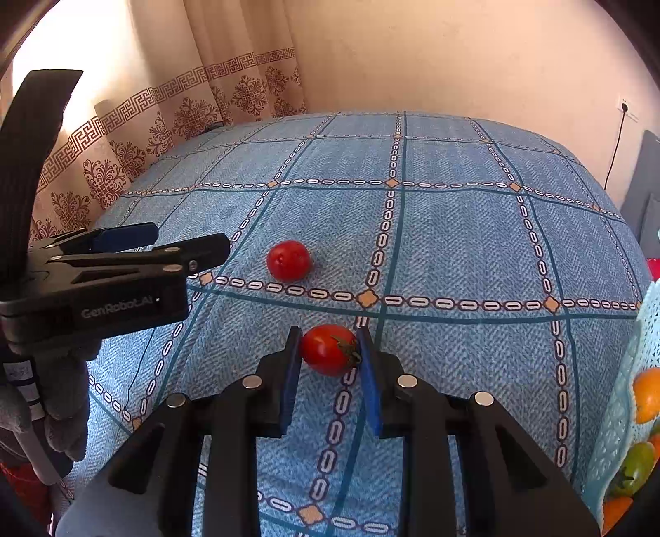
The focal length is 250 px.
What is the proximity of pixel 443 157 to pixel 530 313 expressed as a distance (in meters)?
0.202

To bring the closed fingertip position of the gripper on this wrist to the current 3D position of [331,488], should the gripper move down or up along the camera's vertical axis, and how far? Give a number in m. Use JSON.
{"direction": "down", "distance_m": 0.067}

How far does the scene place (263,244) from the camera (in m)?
0.201

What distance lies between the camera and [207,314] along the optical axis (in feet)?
0.546

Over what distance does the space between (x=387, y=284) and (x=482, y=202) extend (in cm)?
12.3

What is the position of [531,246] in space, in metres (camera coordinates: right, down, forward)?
(0.158, -0.019, 0.149)

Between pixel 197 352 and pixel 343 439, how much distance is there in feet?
0.349

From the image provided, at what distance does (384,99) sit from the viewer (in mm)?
849

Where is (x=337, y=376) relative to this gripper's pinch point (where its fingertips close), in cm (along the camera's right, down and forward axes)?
(0.4, 1.5, -1.3)

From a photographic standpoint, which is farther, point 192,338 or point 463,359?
point 192,338

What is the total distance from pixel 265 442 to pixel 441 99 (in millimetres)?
1118

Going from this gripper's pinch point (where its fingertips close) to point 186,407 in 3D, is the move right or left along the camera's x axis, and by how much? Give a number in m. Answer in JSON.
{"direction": "left", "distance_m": 0.046}

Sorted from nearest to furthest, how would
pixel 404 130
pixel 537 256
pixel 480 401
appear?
pixel 480 401 → pixel 537 256 → pixel 404 130

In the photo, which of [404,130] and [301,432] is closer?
[301,432]

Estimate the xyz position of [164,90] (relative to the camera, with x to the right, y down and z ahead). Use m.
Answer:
(-0.428, -0.474, 0.435)

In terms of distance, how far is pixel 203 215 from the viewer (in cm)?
25.0

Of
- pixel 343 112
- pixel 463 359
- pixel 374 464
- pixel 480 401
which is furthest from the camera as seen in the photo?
pixel 343 112

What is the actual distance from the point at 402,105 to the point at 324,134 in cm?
75.9

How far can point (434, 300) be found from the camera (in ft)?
0.470

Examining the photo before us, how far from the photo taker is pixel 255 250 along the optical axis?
199mm

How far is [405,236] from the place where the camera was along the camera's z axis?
7.06 inches

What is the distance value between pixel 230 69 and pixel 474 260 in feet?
2.689

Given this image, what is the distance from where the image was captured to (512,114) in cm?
66.6

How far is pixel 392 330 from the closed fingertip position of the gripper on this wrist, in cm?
3.7

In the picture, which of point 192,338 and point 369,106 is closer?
point 192,338

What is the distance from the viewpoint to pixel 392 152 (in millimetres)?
265

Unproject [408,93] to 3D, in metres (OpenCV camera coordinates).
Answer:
(0.326, -0.709, 0.795)
